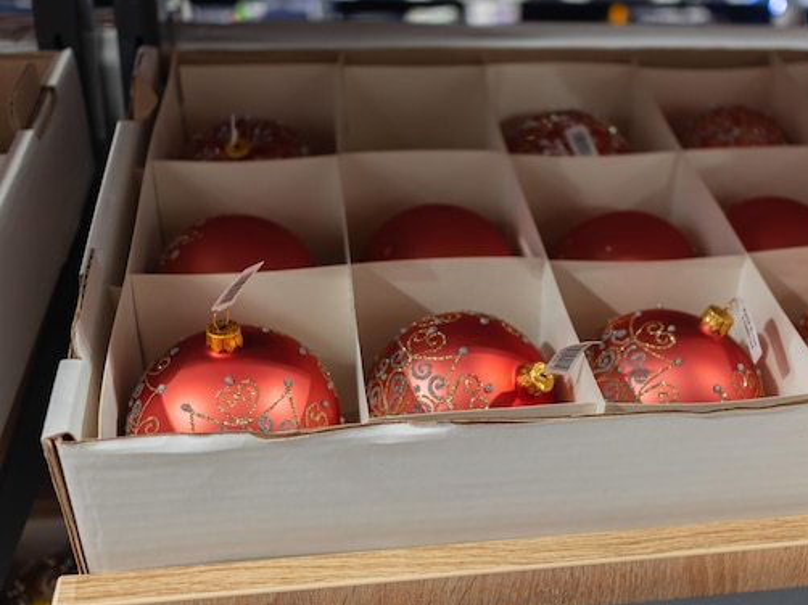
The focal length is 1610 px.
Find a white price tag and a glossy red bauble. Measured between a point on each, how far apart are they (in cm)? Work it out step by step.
White price tag: at (747, 329), depth ≈ 66.7 cm
Glossy red bauble: at (234, 386), depth ≈ 61.2 cm
Difference in the image plane ≈ 20.5 cm
Depth difference = 66.7 - 61.2 = 5.5 cm
Straight-line distance = sqrt(difference in the image plane^2 + depth difference^2) = sqrt(20.5^2 + 5.5^2) = 21.2 cm
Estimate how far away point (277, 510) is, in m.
0.59
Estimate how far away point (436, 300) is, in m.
0.71
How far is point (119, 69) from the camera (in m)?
0.83
